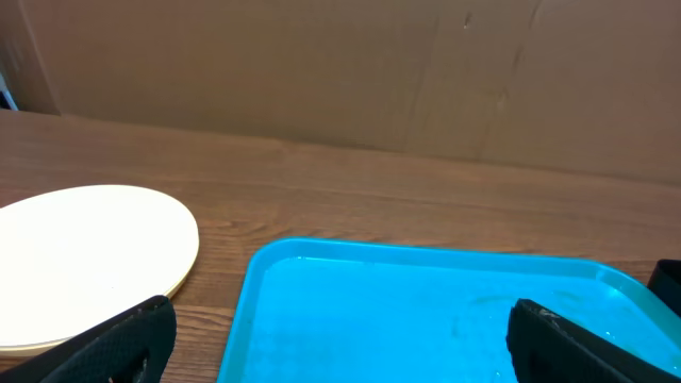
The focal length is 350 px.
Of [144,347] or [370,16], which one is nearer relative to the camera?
[144,347]

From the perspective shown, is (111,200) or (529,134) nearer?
(111,200)

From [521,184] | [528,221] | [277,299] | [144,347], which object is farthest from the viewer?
[521,184]

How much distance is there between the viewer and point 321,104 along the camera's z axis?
22.64 inches

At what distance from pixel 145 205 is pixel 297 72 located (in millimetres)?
304

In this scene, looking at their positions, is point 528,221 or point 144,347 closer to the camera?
point 144,347

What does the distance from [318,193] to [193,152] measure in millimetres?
209

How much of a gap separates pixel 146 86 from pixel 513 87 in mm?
601

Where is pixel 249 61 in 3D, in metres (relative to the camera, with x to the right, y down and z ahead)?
(-0.144, -0.204, 0.535)

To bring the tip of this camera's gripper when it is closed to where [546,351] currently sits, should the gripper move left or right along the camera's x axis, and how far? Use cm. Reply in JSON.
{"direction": "right", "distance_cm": 4.8}

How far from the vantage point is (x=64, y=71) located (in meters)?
0.543

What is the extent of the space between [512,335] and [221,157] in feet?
1.608

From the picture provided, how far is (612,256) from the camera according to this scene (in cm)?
43.1

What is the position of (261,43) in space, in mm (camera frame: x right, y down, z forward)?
(-123, -226, 521)

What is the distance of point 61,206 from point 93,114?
1.022 ft

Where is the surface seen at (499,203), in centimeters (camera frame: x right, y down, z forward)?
(23.2, 1.7, 50.9)

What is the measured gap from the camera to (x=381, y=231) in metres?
0.412

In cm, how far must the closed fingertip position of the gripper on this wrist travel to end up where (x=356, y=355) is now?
19.3

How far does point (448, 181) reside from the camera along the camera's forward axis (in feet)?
1.812

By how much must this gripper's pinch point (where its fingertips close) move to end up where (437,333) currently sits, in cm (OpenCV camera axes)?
(8.2, 8.7, 19.9)

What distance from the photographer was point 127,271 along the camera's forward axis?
0.302 metres

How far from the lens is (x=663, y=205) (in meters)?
0.582

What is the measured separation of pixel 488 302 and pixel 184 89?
1.750 ft

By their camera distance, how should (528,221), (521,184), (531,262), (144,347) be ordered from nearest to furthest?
(144,347), (531,262), (528,221), (521,184)

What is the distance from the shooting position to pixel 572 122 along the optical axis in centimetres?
60.7

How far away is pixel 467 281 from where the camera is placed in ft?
1.161

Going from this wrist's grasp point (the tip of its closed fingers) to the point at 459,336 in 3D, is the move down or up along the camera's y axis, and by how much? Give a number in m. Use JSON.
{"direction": "down", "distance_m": 0.090}
